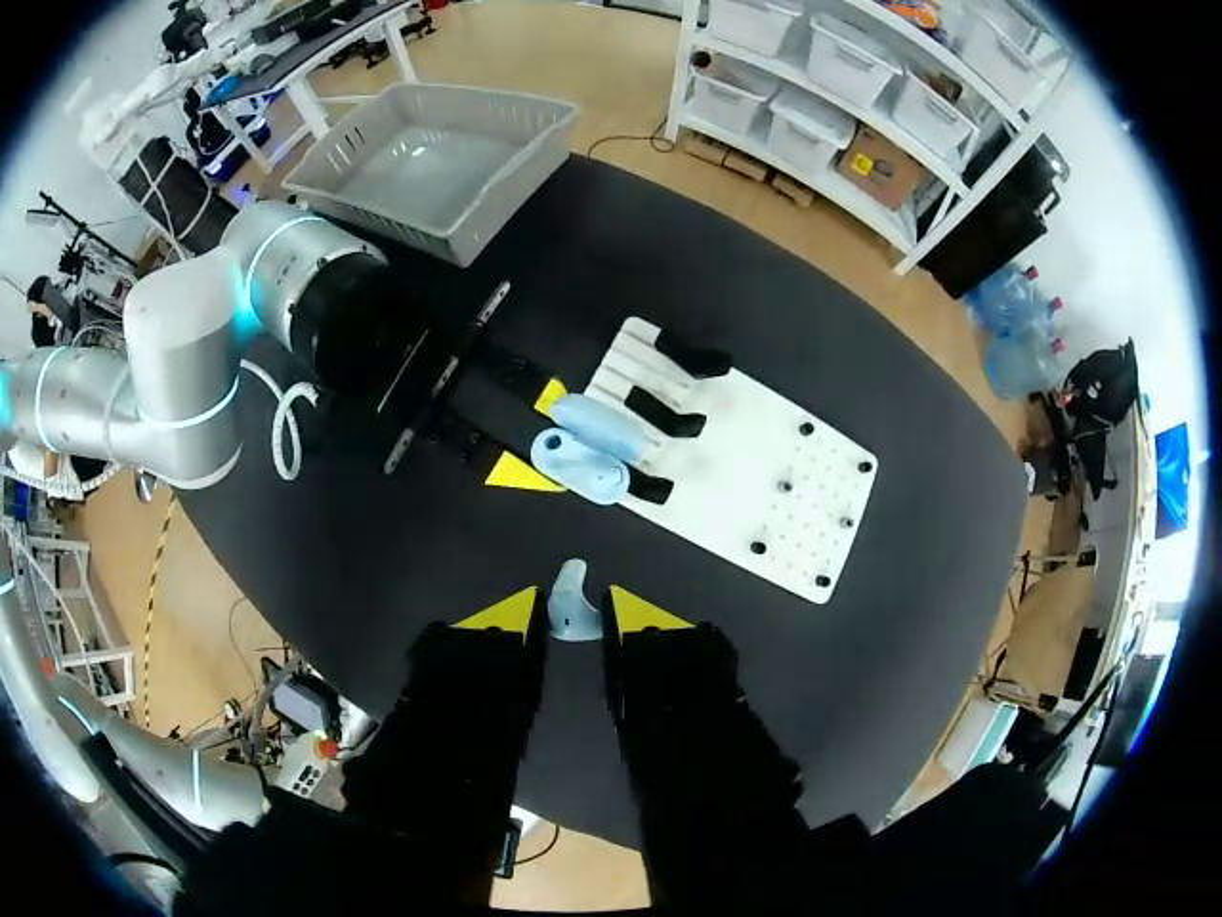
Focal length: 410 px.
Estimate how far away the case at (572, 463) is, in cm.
19.9
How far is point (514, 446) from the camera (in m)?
0.352
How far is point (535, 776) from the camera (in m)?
0.294
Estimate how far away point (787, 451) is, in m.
0.341
